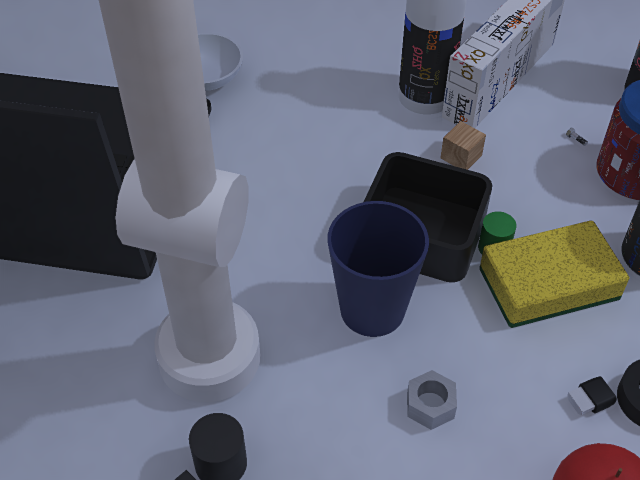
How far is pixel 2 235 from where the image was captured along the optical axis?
82.9 centimetres

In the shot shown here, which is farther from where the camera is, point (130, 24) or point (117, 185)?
point (117, 185)

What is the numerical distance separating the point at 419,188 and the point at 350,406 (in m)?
0.245

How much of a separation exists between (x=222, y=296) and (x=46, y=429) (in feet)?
0.637

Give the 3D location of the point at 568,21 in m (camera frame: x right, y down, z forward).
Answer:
(0.291, -0.256, 1.092)

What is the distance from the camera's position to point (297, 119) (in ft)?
3.240

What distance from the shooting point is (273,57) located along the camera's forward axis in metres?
1.051

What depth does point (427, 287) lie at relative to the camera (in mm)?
849

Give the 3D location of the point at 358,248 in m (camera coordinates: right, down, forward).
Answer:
(0.034, 0.007, 0.811)

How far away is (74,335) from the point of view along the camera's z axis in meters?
0.816

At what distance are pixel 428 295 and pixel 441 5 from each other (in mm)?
278

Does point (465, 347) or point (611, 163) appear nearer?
point (465, 347)

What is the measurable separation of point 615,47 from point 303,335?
0.525 meters

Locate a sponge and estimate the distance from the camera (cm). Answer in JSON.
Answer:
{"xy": [552, 273], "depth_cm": 81.8}

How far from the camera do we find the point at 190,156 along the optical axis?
1.889 feet

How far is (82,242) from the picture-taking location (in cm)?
81.4

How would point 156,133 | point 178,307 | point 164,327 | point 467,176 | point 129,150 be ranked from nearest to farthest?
point 156,133 < point 178,307 < point 164,327 < point 467,176 < point 129,150

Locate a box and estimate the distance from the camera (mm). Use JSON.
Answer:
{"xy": [498, 57], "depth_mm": 930}

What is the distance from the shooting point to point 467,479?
732 mm
